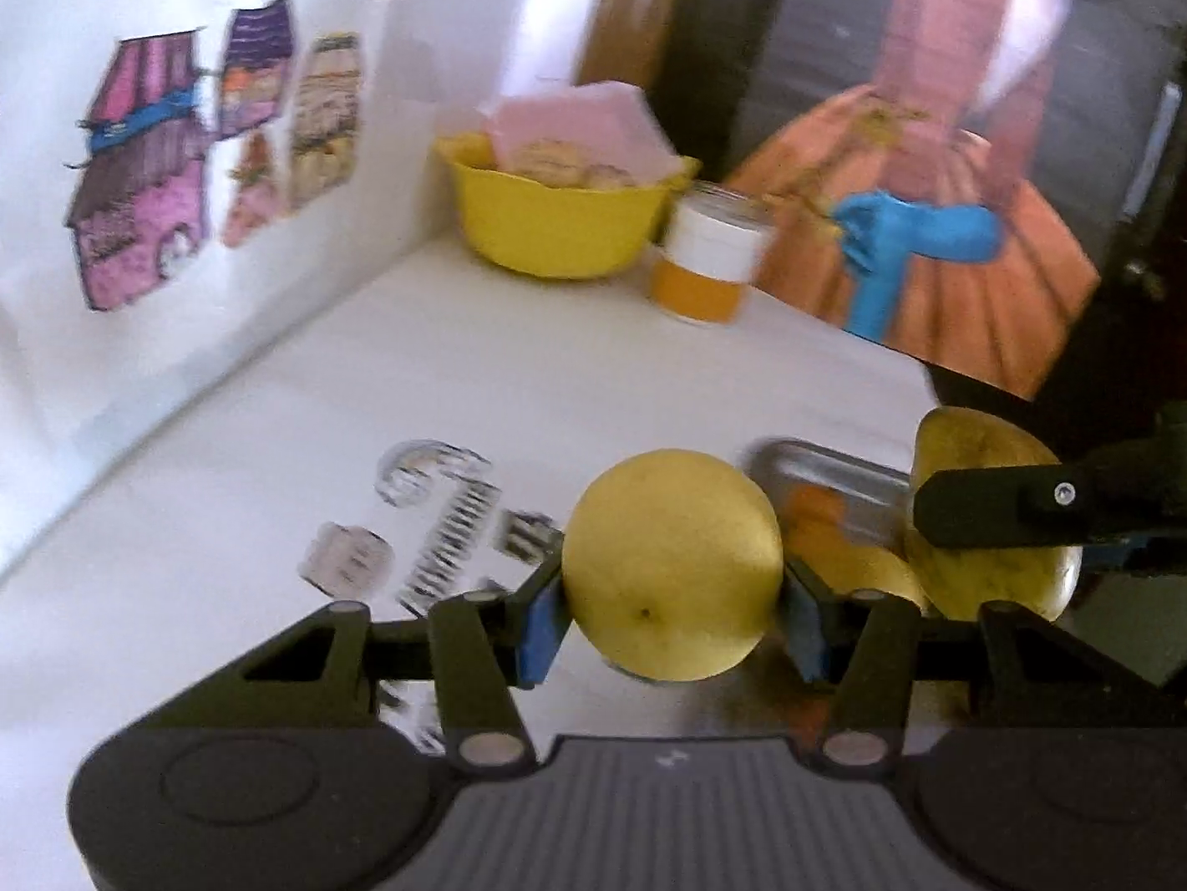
- Which horizontal direction does the metal tray located at 875,493 take toward the yellow fruit located at 670,549 in this image, right or left?
1) left 2) right
- 1) left
- In camera depth, does carrying the yellow bowl located at 522,225 to the yellow fruit located at 670,549 take it farther from the lens or closer to the lens?
1) closer 2) farther
- 1) closer
- Is the width of the yellow fruit located at 670,549 small enough for fingers that open to 20 millimeters?
1) Yes 2) No
- 2) No
